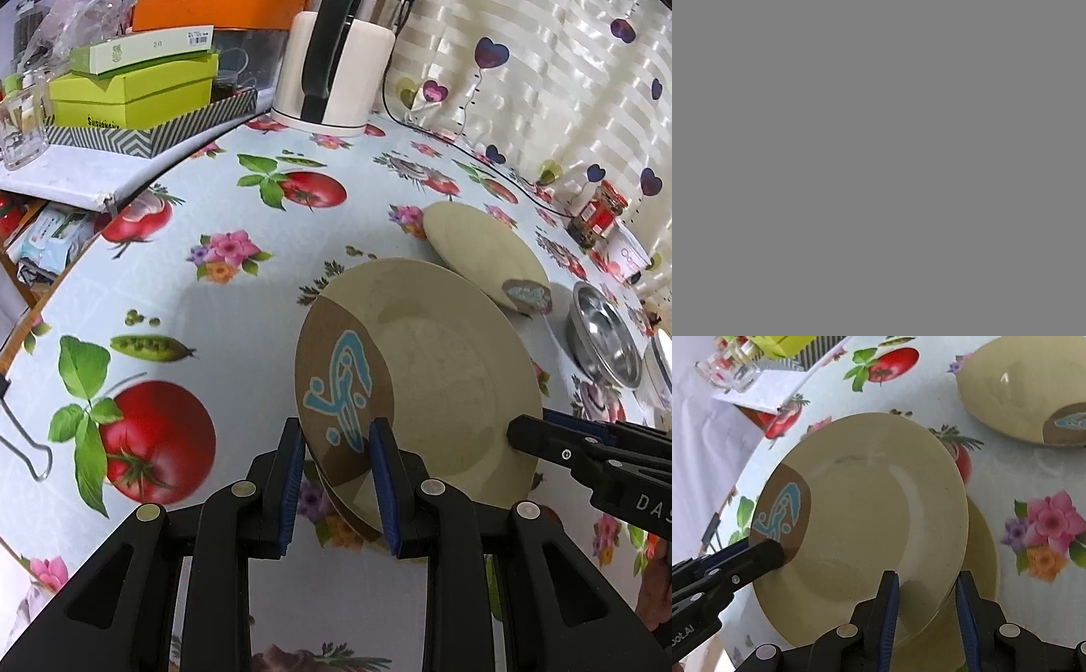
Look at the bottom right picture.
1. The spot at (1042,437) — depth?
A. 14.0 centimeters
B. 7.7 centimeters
A.
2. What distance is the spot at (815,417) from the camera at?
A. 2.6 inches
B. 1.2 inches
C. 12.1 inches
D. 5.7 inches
C.
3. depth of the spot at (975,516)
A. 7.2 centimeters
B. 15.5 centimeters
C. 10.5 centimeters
B.
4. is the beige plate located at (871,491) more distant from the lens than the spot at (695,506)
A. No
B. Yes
A.
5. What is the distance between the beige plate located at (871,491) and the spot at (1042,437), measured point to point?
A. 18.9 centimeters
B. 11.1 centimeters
B.
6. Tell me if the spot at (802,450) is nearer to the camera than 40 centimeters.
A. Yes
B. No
A.
